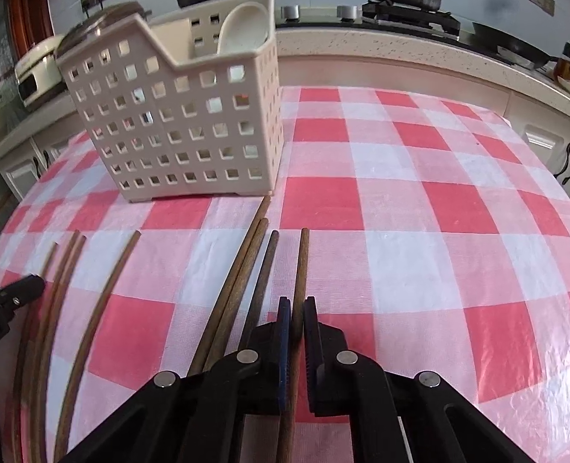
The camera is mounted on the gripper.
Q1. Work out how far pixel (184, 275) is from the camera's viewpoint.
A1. Pixel (184, 275) sits about 15.7 centimetres away.

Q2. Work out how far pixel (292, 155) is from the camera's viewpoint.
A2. Pixel (292, 155) sits about 23.2 centimetres away.

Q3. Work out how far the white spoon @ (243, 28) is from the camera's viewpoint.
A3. The white spoon @ (243, 28) sits about 15.1 centimetres away.

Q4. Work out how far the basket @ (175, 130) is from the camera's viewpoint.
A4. The basket @ (175, 130) sits about 15.5 centimetres away.

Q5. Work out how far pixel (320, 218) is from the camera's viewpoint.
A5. Pixel (320, 218) sits about 17.8 centimetres away.

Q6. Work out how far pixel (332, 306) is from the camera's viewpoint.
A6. Pixel (332, 306) sits about 13.5 centimetres away.

